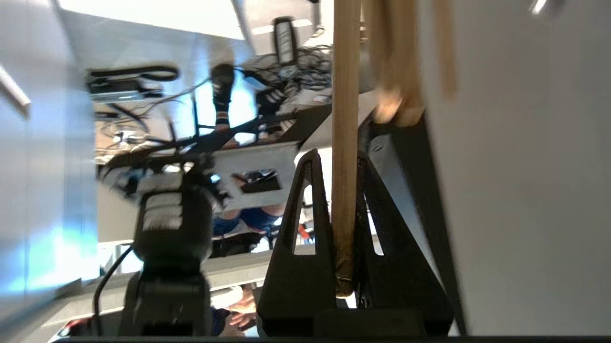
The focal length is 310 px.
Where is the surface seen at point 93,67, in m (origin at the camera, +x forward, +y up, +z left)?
(1.163, 0.413, 0.805)

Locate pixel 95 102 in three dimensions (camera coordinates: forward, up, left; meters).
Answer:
(1.336, 0.321, 0.916)

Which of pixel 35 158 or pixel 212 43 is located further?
pixel 212 43

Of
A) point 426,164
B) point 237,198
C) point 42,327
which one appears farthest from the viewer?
point 42,327

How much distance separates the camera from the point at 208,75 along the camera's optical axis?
1339mm

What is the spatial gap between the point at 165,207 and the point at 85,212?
0.927 metres

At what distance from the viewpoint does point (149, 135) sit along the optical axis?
1.918 meters

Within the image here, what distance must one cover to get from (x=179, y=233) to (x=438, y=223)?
10.14 inches

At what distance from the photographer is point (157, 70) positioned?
4.106 feet

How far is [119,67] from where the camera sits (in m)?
1.193

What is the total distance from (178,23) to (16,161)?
696 millimetres

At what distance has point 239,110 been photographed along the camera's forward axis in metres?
1.651

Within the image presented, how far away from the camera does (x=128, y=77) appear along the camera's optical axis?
1.244m

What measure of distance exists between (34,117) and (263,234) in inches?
43.50

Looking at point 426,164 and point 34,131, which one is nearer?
point 426,164

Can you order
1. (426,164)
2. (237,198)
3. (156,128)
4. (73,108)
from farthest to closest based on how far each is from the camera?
(156,128)
(73,108)
(237,198)
(426,164)

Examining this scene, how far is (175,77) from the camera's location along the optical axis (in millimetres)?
1318

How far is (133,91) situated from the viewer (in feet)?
4.292

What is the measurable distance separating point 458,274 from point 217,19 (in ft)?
3.463

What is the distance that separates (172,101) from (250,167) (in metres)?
1.368

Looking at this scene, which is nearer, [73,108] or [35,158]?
[35,158]

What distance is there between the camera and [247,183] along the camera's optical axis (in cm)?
39.2

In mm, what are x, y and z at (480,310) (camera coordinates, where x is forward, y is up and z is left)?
(235, -103, -134)
